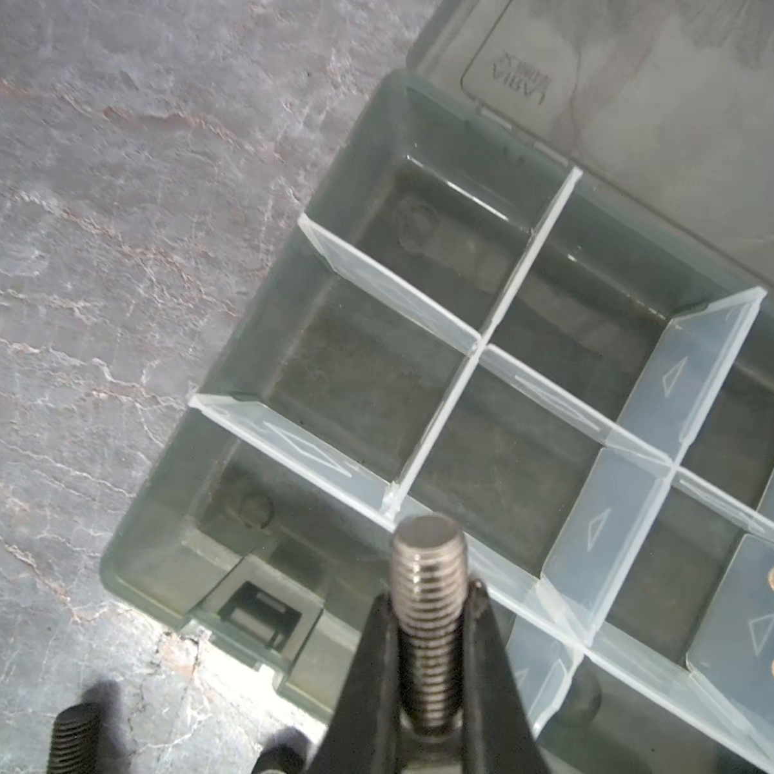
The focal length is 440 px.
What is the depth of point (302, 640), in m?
0.163
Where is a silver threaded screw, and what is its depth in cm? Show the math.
Pixel: (427, 544)
Endpoints: (398, 624), (460, 624)
Size in pixels = 460 - 398 = 62 px
Real size: about 1.1 cm
Depth = focal length * real size / size in pixels = 440 * 1.1 / 62 = 7.8 cm
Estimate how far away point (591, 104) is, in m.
0.208
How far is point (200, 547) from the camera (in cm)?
18.2
